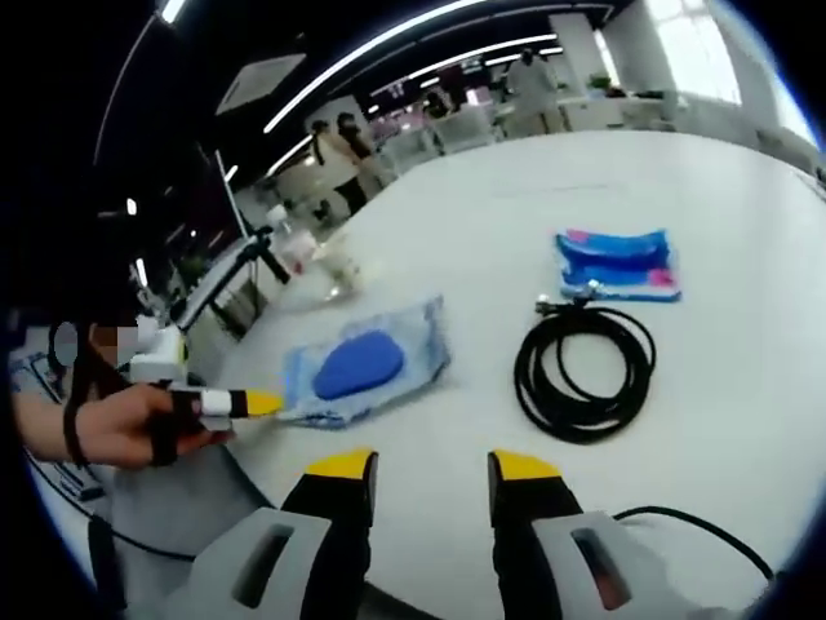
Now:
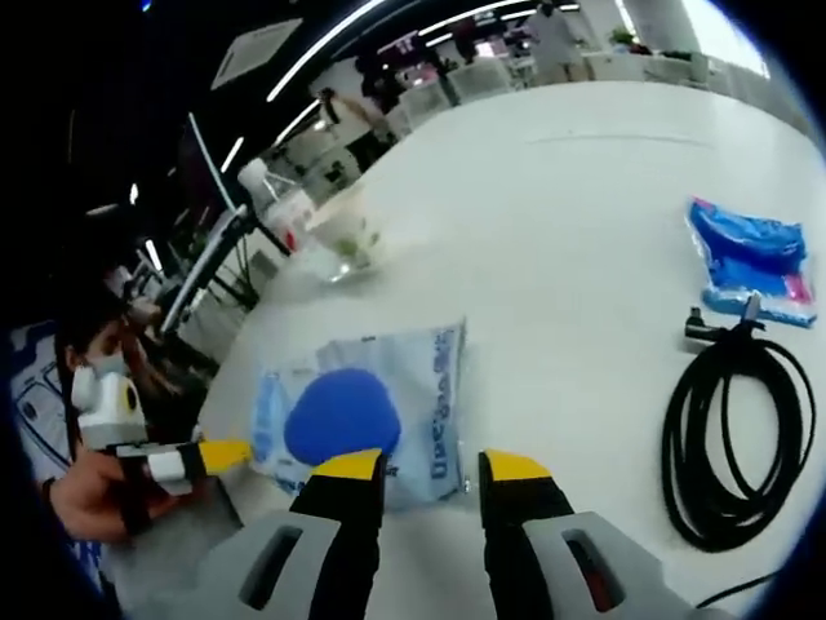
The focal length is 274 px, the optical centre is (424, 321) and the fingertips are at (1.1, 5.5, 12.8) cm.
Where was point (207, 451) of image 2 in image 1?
[250, 397]
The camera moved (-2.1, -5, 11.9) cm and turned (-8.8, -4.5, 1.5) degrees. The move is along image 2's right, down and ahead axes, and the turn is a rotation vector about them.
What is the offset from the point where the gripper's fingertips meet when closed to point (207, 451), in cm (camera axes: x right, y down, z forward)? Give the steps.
Match in image 1: (250, 397)
Lens distortion: too large to triangulate
Depth ~ 14.5 cm
Right of the camera ~ -17.0 cm
Down from the camera ~ 10.2 cm
Offset = (right, down, depth) - fingertips = (-17.0, 10.2, 14.5) - (1.1, 5.5, 12.8) = (-18.1, 4.7, 1.7) cm
If I closed now, would that point be between the fingertips? no
